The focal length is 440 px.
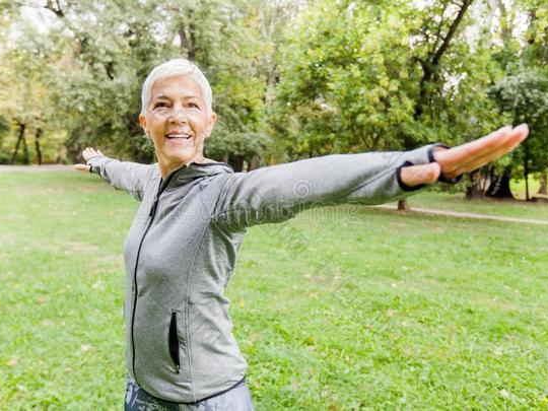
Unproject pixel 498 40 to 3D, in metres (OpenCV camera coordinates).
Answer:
(8.89, -6.55, 17.55)

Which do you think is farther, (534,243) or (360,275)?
(534,243)

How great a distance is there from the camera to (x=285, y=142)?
1848 centimetres

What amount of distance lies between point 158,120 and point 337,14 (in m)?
15.2

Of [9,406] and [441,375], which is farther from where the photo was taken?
[441,375]

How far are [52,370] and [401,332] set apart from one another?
3.71 m

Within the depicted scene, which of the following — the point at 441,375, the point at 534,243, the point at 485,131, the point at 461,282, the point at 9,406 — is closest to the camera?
the point at 9,406

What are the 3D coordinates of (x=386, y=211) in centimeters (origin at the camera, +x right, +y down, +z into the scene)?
(432, 24, 1697)

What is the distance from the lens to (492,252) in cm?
992

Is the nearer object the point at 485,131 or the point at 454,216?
the point at 485,131

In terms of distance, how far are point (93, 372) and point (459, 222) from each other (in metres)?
13.6

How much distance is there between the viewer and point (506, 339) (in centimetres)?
510

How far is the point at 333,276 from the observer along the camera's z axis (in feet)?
24.5

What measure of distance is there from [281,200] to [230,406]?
839 mm

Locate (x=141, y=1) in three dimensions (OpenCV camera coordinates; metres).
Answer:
(-5.44, -8.38, 17.75)

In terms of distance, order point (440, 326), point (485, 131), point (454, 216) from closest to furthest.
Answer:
point (440, 326) → point (485, 131) → point (454, 216)

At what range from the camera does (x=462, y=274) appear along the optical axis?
7.87 m

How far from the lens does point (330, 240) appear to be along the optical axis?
35.1 ft

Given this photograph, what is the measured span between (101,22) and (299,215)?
18643mm

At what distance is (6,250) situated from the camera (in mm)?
8283

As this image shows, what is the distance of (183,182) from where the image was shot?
58.6 inches

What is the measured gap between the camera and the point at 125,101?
56.8 feet

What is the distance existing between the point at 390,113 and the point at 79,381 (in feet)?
37.3
